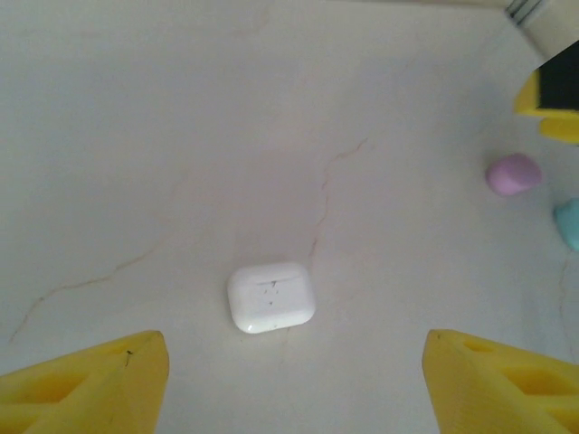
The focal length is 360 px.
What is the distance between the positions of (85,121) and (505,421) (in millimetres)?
305

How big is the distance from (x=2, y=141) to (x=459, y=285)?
373mm

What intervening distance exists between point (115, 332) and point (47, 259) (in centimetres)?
6.4

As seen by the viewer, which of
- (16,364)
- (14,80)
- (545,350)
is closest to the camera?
(16,364)

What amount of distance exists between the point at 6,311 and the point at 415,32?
1.732ft

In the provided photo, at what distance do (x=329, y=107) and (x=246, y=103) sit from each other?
0.087m

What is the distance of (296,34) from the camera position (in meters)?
0.394

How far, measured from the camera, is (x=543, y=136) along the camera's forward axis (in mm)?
462

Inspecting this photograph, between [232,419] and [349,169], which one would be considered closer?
[232,419]

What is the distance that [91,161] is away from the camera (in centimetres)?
25.8

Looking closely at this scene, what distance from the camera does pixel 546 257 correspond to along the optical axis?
364mm

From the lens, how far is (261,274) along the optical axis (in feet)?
0.784

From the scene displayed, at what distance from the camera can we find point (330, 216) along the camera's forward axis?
302mm

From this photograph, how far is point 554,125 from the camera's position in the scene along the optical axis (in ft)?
1.191

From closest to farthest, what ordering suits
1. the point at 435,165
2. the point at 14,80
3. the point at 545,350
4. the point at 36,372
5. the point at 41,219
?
the point at 36,372, the point at 41,219, the point at 14,80, the point at 545,350, the point at 435,165

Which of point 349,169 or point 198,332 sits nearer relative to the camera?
point 198,332

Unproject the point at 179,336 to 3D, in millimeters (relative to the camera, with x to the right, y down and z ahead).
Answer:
(-70, 77, 226)

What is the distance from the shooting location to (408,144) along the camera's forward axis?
1.224 ft

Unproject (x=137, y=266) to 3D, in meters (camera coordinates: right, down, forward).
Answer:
(-0.101, 0.033, 0.236)

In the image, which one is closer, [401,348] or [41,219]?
[41,219]

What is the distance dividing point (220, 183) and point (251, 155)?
3.9 centimetres

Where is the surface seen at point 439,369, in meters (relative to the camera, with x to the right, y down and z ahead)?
(0.036, 0.037, 0.085)

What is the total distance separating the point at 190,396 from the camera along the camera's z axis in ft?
0.699
